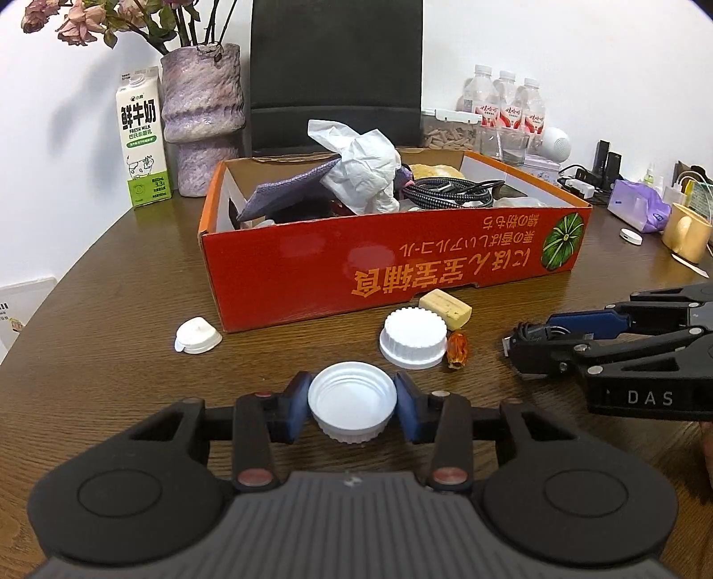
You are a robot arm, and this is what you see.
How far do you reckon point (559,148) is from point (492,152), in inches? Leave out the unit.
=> 8.4
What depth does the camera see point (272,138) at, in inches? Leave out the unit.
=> 17.6
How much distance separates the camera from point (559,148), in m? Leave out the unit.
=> 0.562
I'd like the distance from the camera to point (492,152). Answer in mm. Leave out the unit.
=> 511
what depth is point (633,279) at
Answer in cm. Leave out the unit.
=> 28.8
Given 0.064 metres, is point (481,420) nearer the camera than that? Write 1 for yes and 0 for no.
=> 0
